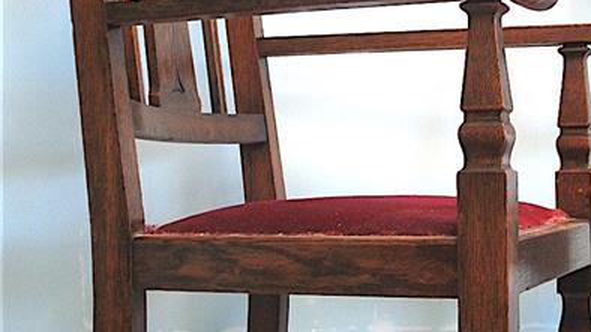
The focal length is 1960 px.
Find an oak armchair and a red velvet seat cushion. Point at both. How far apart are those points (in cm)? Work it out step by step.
Oak armchair: at (278, 226), depth ≈ 195.1 cm
Red velvet seat cushion: at (345, 217), depth ≈ 193.5 cm
Offset in the image plane ≈ 6.8 cm
Depth offset = 195.1 - 193.5 = 1.6 cm
Straight-line distance = √(offset in the image plane² + depth offset²) = √(6.8² + 1.6²) = 7.0 cm
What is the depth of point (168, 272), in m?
1.976
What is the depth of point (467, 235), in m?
1.847
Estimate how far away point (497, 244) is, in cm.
183.8
